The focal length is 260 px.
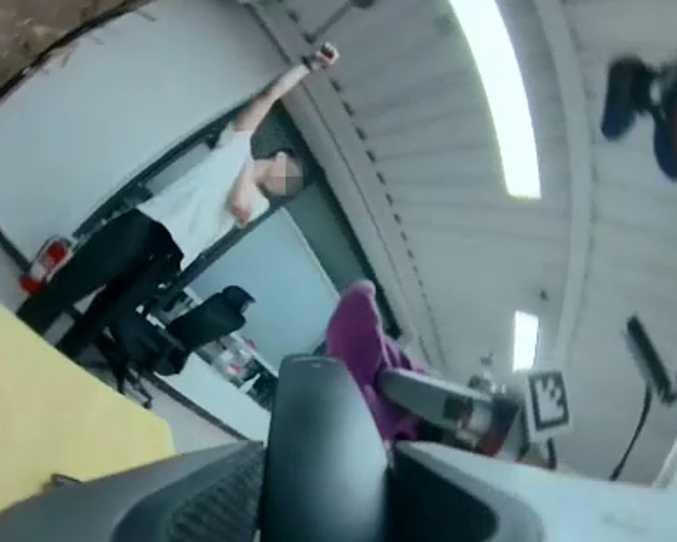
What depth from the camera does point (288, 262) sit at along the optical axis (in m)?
2.737

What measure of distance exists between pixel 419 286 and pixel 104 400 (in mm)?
3420

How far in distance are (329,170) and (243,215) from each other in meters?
1.916

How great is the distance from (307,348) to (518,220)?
2.529 meters

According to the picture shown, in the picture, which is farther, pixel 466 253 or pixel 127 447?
pixel 466 253

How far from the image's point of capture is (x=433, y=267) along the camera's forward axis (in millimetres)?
2960

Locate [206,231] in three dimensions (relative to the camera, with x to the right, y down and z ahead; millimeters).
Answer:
(-526, -174, 988)

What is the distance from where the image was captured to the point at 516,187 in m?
1.322

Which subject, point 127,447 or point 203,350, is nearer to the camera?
point 127,447

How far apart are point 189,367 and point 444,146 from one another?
2894mm

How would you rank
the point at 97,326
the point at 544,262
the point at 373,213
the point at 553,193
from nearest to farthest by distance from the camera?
the point at 97,326 → the point at 553,193 → the point at 544,262 → the point at 373,213

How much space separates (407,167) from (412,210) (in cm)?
47.3

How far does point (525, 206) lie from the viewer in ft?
5.663

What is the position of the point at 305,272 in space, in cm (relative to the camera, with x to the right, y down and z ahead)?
(-36.3, 1.4, 287.8)

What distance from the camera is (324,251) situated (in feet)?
10.036

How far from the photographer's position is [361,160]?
8.519ft

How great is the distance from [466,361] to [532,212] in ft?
8.523

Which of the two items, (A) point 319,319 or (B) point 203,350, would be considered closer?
(B) point 203,350

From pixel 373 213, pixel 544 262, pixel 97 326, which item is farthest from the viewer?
pixel 373 213

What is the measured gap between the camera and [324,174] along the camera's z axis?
2.846 meters

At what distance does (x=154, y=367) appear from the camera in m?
1.222

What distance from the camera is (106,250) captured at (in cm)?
72.7

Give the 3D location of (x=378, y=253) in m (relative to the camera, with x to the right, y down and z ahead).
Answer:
(0.475, -0.212, 3.130)
